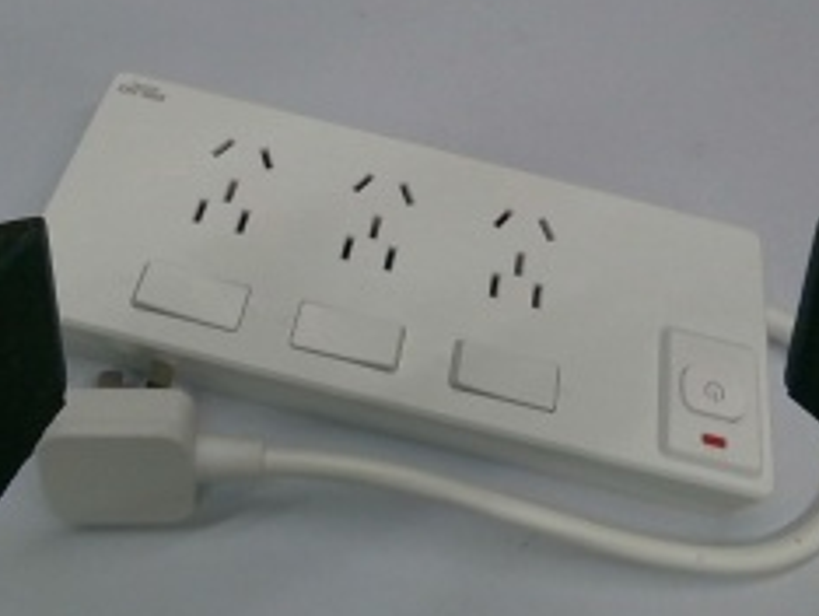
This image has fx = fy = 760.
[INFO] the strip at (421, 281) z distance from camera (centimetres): 21.9
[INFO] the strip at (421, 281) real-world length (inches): 8.2
